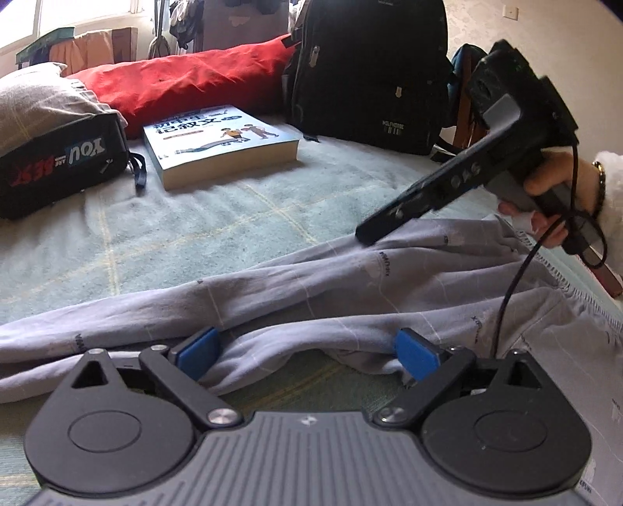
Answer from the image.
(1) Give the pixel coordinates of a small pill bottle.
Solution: I don't see the small pill bottle anywhere in the frame.
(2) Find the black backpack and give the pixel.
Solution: (370, 70)
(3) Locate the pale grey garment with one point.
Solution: (351, 280)
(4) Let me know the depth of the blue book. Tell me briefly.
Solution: 14.0 inches or so.
